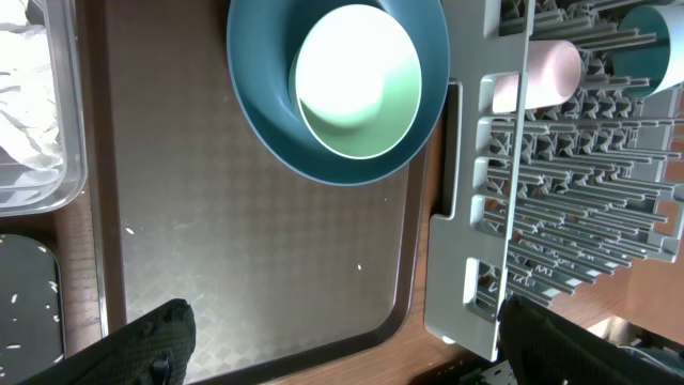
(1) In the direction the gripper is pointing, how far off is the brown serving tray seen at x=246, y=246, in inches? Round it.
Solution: 7 inches
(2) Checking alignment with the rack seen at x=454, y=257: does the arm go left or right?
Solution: Right
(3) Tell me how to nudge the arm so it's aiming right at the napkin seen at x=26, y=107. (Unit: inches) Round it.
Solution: 7 inches left / 1 inch up
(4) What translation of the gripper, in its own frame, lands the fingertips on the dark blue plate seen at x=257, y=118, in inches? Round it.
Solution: 3 inches left / 0 inches up / 8 inches forward
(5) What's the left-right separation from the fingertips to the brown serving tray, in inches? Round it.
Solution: 3 inches left
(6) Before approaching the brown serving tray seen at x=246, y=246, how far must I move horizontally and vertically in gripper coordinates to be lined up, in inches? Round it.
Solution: 3 inches left / 4 inches down
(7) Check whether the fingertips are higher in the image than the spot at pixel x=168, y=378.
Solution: Yes
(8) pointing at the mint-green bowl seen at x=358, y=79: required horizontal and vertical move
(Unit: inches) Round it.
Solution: 1 inch right / 1 inch up
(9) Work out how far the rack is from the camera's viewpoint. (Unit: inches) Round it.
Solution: 15 inches
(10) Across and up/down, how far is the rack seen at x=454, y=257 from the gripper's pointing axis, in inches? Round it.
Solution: 5 inches right / 7 inches down
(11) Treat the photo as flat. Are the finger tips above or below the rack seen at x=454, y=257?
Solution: Below
